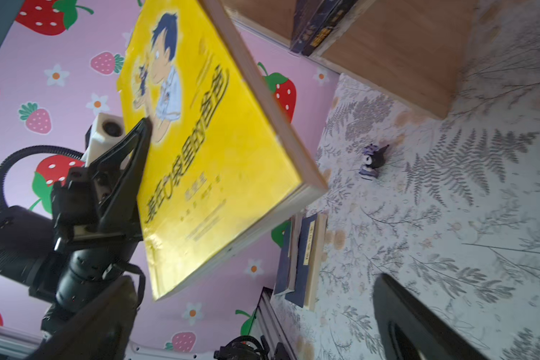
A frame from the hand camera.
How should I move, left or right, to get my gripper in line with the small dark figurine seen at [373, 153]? Right
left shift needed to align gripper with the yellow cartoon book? Yes
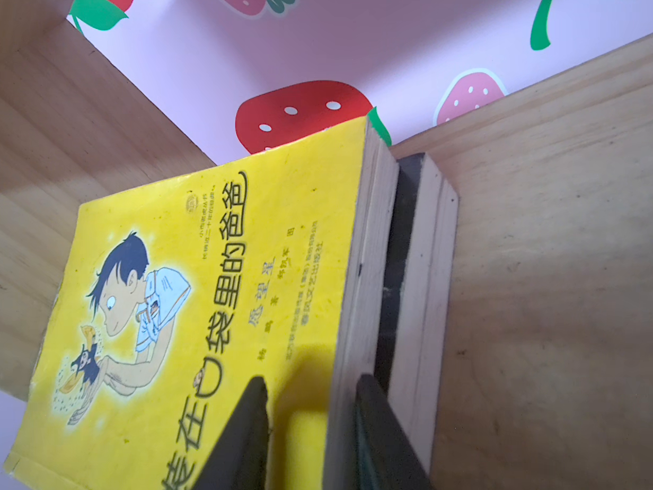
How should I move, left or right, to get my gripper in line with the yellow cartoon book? Left
